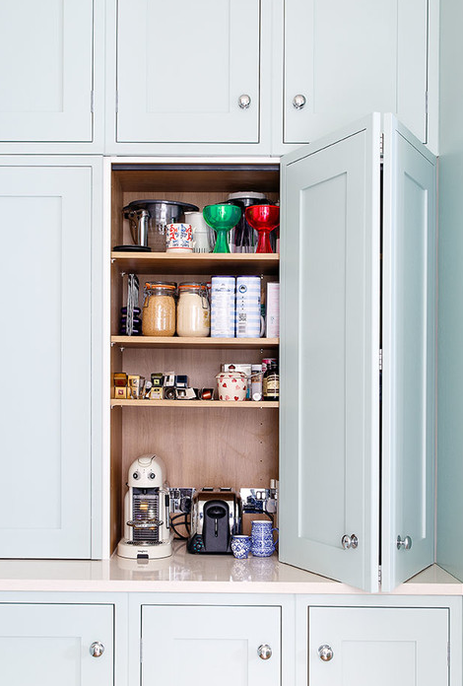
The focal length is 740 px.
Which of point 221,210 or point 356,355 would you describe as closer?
point 356,355

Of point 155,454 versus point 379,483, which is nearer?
point 379,483

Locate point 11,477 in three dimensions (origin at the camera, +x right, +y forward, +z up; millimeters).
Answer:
(-589, 1970, -360)

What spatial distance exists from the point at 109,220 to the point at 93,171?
134 millimetres

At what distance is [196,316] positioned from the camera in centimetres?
211

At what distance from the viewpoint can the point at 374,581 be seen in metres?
1.70

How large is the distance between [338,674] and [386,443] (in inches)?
23.2

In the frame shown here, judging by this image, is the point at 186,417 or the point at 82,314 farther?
the point at 186,417

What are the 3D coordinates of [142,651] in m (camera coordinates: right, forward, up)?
(-0.22, 1.81, -0.76)

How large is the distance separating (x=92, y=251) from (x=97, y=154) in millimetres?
263

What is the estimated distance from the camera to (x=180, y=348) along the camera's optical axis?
234 cm

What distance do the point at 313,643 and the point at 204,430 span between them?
2.48ft

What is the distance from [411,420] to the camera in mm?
1825

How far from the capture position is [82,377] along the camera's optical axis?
1.97m

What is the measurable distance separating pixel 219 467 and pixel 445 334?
32.8 inches

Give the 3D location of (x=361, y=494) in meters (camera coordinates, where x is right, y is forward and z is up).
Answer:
(0.30, 1.72, -0.35)

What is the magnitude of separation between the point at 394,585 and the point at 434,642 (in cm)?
21

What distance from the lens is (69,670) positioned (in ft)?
5.94

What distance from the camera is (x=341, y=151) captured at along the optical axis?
178 cm

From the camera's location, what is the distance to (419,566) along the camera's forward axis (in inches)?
73.8

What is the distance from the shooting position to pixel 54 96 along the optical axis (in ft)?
6.48
